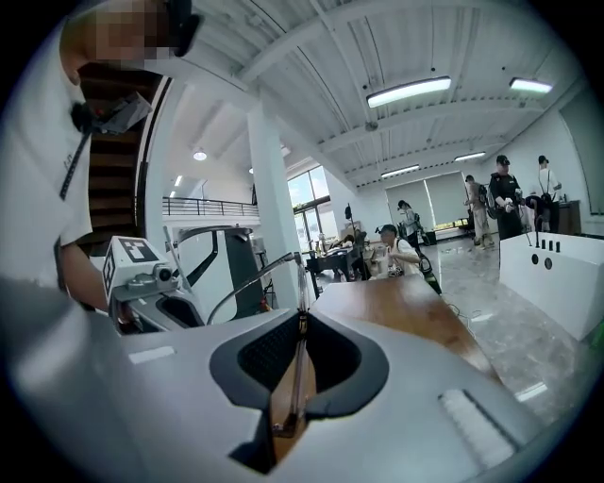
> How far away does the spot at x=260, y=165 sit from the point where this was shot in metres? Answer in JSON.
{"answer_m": 1.21}
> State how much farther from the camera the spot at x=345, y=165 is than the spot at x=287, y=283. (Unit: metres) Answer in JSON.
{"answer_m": 2.50}
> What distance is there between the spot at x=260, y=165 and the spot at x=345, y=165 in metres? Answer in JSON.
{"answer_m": 3.23}
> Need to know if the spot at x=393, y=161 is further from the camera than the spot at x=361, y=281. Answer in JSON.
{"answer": true}
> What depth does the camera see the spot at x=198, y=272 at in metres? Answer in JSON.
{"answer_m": 0.96}
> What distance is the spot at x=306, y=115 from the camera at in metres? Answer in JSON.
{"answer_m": 1.79}
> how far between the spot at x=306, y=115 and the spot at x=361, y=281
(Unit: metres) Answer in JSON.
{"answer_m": 2.38}
